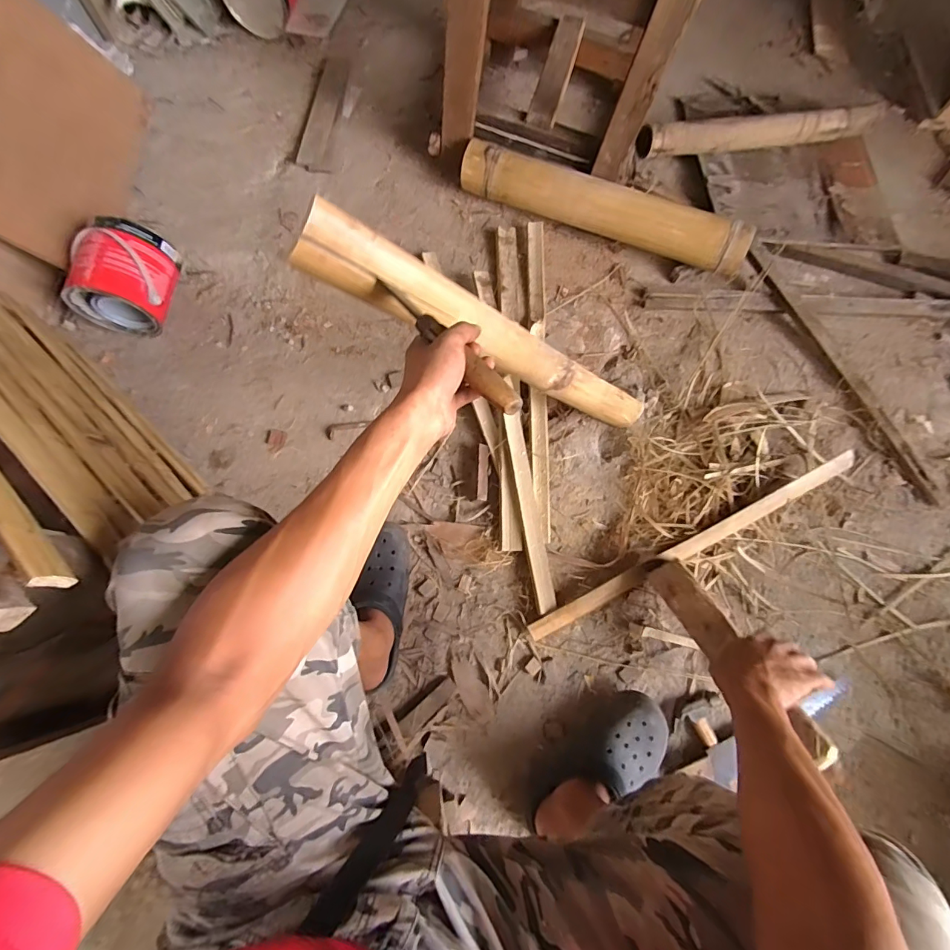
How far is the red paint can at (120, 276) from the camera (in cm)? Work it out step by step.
Edge pixels: (68, 253), (175, 289)
Actual size ≈ 22.1 cm
Size in the image = √((175 − 68)² + (289 − 253)²) = 113 px
Focal length ≈ 450 px
Distance from the camera = focal length × actual size ÷ size in the image = 450 × 22.1 ÷ 113 = 88.0 cm
